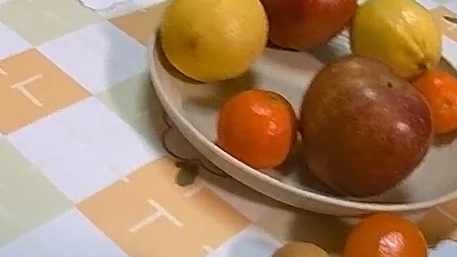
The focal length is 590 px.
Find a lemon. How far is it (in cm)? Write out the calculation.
Pixel: (214, 28)
Edge pixels: (159, 30), (267, 30)
Apparent size = 267 - 159 = 108 px
True size ~ 5.6 cm
Depth = focal length * true size / apparent size = 590 * 5.6 / 108 = 30.6 cm
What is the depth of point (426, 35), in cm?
32.9
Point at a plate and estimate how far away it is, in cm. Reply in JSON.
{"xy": [451, 167], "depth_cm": 31.0}
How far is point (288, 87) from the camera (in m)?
0.339
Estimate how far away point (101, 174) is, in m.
0.264
